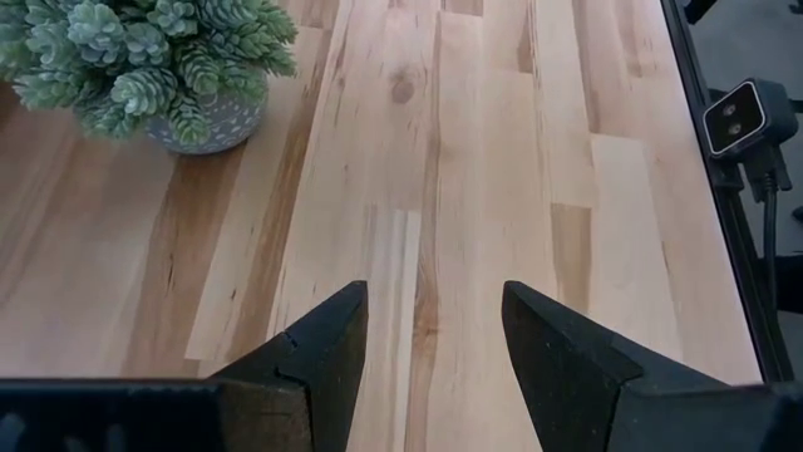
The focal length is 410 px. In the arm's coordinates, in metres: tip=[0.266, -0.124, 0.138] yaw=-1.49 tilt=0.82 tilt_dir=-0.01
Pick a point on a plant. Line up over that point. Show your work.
Plant: pixel (118, 58)
Where the gripper would land: (399, 374)
Gap right in the image ≈ -0.140 m
Gap up in the image ≈ 0.124 m
Image right, in the arm's axes = (cos(yaw), sin(yaw)) = (cos(-1.49), sin(-1.49)) = (0.081, -0.997)
Image up, in the arm's axes = (-sin(yaw), cos(yaw)) = (0.997, 0.081)
Move = gap right × image right + gap up × image up = -0.140 × (0.081, -0.997) + 0.124 × (0.997, 0.081) = (0.112, 0.150) m
Goal = tip + move = (0.266, -0.124) + (0.112, 0.150) = (0.378, 0.026) m
Length of the move = √(0.112² + 0.150²) = 0.187 m
Already lined up (within 0.02 m)? 0.187 ≥ 0.02, so no
